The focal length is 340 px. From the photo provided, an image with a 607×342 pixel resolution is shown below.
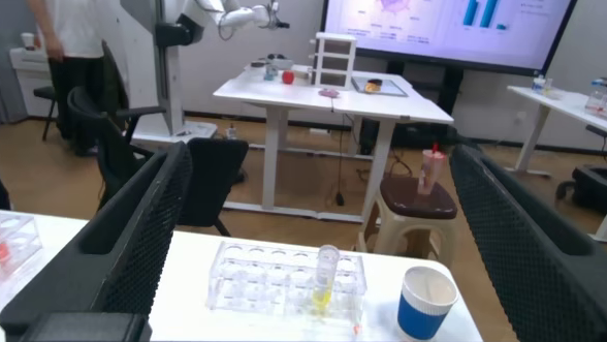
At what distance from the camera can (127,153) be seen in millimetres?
1060

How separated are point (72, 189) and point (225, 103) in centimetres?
160.6

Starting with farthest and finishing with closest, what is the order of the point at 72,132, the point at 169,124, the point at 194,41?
the point at 72,132
the point at 169,124
the point at 194,41

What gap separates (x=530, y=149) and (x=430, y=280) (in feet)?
9.200

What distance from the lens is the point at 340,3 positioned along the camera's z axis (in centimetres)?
262.3

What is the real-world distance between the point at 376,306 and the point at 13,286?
22.86 inches

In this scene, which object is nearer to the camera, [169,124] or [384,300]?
[384,300]

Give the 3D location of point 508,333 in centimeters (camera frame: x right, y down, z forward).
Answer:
(85.1, 67.3, 140.3)

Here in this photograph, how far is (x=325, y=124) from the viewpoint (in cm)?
339.1

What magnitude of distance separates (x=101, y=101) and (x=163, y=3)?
994 mm

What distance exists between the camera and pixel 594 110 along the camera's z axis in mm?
2013

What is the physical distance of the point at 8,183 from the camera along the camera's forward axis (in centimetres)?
201.9

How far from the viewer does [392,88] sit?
2103 mm

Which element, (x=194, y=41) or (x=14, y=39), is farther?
(x=14, y=39)

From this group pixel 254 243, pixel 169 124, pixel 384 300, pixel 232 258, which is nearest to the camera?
pixel 232 258

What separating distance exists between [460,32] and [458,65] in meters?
0.254

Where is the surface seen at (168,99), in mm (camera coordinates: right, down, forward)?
(-862, -456, 2115)

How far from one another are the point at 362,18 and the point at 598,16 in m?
1.886

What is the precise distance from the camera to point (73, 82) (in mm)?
2165

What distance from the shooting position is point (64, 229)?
643 mm

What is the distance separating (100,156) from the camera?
1319mm

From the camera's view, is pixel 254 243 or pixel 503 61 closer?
pixel 254 243

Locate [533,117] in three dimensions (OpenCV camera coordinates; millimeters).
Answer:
(2219, -520, 3261)
